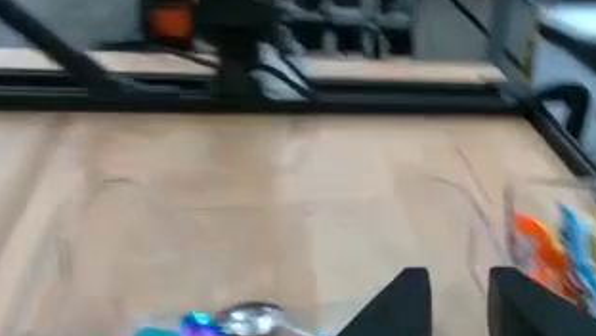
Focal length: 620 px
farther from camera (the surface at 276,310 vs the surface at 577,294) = surface at 276,310
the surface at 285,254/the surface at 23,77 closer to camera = surface at 285,254
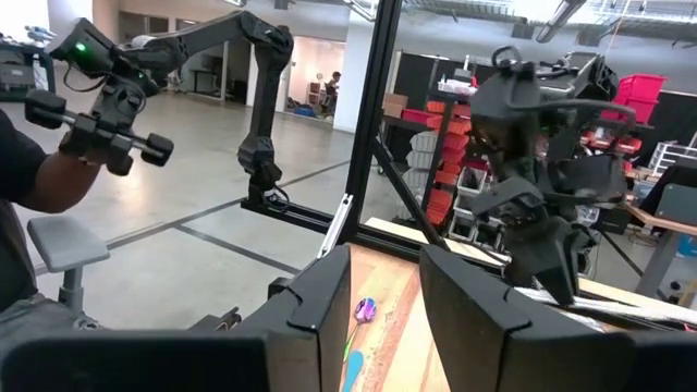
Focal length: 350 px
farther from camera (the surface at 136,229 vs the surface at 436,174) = surface at 436,174
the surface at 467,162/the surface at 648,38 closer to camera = surface at 467,162
